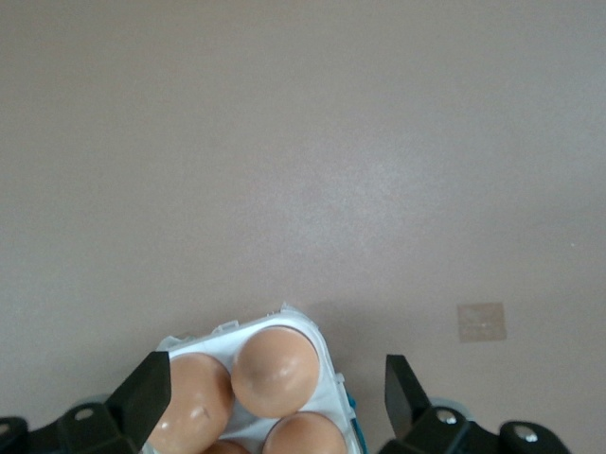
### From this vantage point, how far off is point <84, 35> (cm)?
24.7 centimetres.

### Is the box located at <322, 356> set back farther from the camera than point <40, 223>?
Nope.

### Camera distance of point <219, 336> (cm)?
19.4 centimetres.

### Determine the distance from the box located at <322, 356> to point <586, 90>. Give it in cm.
25.0 centimetres.

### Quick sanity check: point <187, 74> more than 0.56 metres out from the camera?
Nope.

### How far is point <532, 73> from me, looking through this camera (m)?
0.249 metres.

